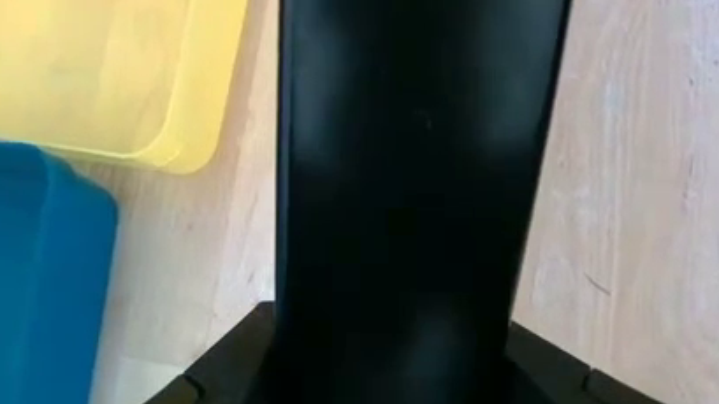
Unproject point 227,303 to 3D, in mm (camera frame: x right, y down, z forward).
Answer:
(-67, 51, 281)

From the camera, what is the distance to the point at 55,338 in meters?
0.251

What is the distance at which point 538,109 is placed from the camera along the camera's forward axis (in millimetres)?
68

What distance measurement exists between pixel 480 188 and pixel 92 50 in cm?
31.9

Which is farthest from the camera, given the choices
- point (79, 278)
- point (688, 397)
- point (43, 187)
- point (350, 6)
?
point (43, 187)

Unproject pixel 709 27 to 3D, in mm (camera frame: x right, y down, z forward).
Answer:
(156, -78, 272)

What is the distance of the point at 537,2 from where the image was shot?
0.213ft

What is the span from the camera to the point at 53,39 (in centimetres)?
33.0

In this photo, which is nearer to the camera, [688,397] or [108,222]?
[688,397]

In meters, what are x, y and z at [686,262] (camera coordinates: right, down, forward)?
(0.139, 0.026, 0.254)

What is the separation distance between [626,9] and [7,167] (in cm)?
32.3

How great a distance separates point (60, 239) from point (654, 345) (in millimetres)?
265

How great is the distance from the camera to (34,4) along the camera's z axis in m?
0.337

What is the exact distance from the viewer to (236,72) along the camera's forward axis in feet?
1.002

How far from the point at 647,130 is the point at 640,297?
0.245 feet

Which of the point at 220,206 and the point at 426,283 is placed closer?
the point at 426,283

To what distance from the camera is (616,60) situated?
276 mm

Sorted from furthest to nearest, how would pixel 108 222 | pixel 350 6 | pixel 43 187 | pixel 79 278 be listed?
1. pixel 43 187
2. pixel 108 222
3. pixel 79 278
4. pixel 350 6

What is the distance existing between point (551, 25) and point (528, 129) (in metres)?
0.012

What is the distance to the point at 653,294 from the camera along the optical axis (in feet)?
0.831

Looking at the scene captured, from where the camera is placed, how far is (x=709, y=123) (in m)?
0.264

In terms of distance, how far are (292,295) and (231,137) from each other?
0.236 meters

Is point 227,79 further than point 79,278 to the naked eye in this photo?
Yes
